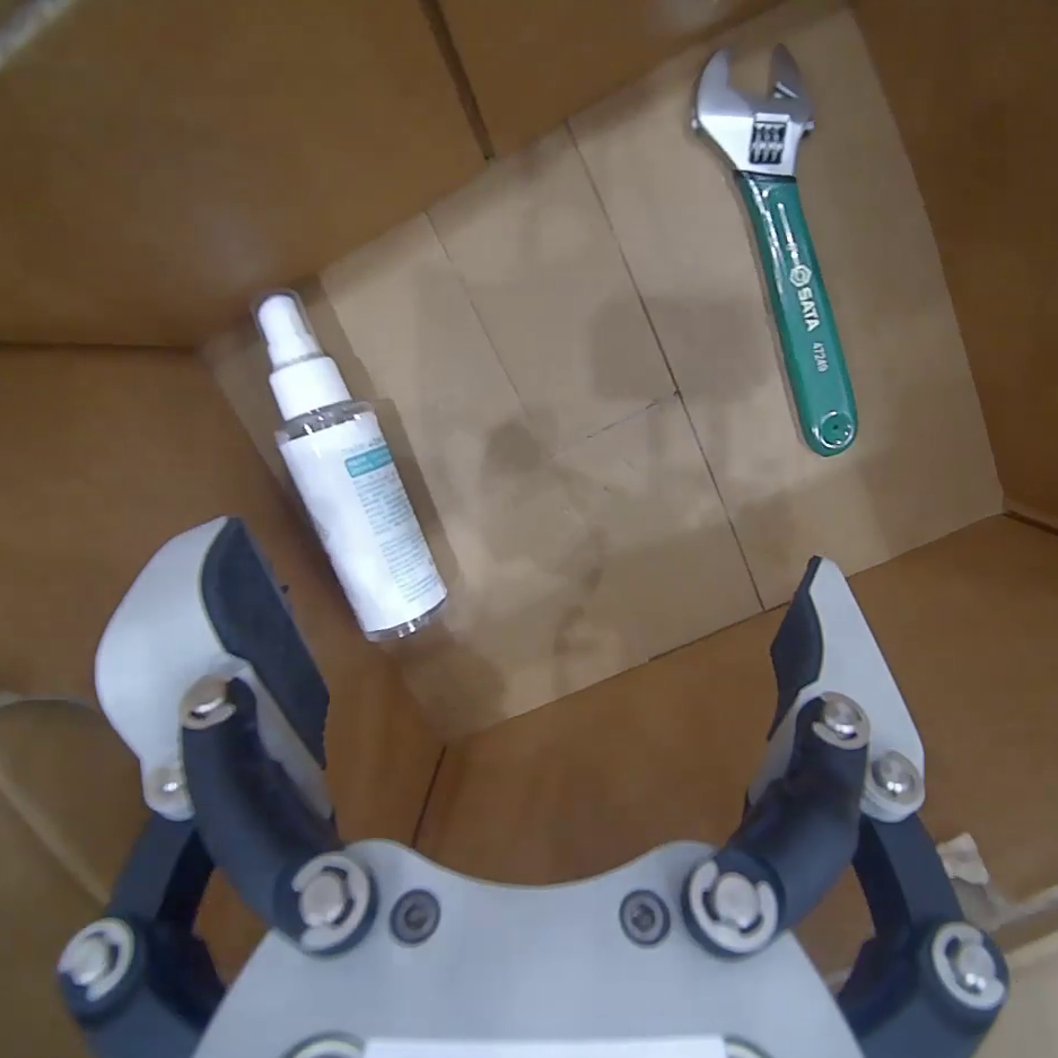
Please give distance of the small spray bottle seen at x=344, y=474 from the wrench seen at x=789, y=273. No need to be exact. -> Straight line: 19 centimetres.
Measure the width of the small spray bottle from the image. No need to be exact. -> Around 4 centimetres across.
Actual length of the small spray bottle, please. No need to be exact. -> It's about 14 centimetres long.
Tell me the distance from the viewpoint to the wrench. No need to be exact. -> It's roughly 20 centimetres from the lens.
